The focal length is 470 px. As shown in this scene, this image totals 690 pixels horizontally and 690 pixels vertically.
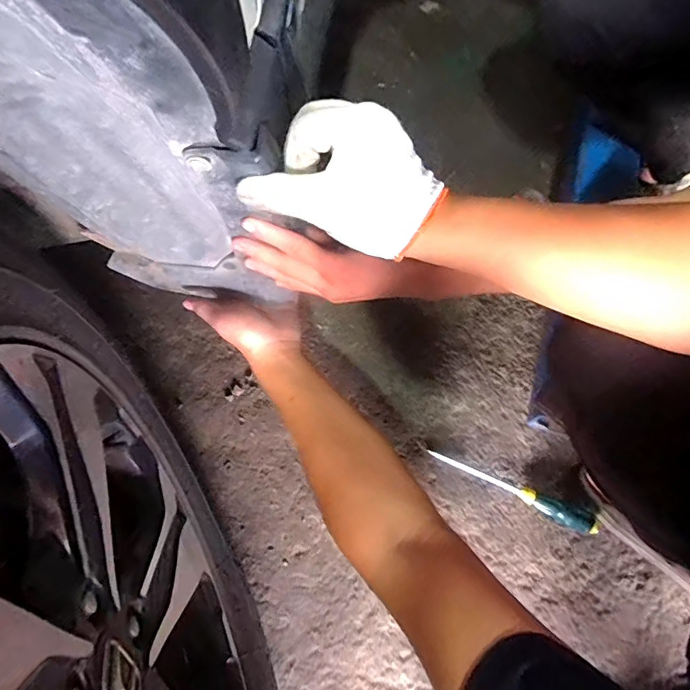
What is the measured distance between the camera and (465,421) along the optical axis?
710mm

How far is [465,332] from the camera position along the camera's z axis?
763mm

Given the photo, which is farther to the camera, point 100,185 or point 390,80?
point 390,80

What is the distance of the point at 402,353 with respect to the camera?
2.473 feet

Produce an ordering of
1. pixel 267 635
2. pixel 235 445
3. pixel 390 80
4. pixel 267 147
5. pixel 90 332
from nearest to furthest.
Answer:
pixel 267 147 < pixel 90 332 < pixel 267 635 < pixel 235 445 < pixel 390 80

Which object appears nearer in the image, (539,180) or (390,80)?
(539,180)

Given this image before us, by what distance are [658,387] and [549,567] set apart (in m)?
0.340

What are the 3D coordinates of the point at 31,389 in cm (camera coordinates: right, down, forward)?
(-20.1, 2.8, 30.0)

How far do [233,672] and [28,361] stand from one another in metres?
0.393

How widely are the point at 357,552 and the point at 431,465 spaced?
0.317 meters

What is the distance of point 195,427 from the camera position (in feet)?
2.336

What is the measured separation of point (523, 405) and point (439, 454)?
0.153 metres

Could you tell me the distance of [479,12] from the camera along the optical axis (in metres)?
1.041

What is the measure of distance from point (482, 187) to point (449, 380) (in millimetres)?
461

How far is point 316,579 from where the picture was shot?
63.7 cm

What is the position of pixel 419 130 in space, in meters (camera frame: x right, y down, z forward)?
(0.159, -0.456, 0.995)

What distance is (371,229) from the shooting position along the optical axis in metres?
0.318

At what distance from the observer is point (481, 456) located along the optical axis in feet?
2.268

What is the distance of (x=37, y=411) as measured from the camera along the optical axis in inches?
11.88

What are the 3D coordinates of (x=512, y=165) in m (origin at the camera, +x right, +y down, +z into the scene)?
(0.329, -0.352, 0.919)

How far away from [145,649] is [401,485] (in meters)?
0.240

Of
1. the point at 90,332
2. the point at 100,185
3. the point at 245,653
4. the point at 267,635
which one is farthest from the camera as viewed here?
the point at 267,635

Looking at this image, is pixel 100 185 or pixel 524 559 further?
pixel 524 559
